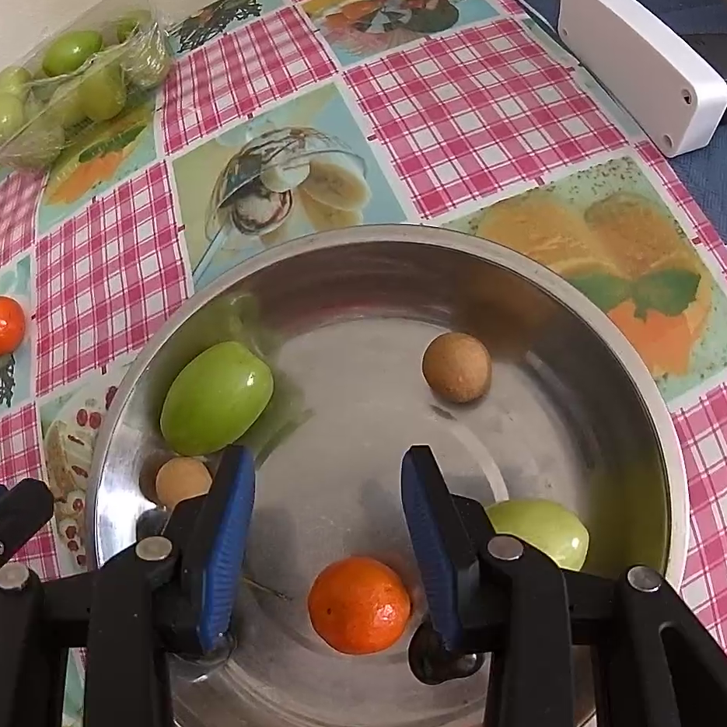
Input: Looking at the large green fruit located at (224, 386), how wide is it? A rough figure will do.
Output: Around 4 cm
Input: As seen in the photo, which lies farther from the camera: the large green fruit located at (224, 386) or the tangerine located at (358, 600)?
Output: The large green fruit
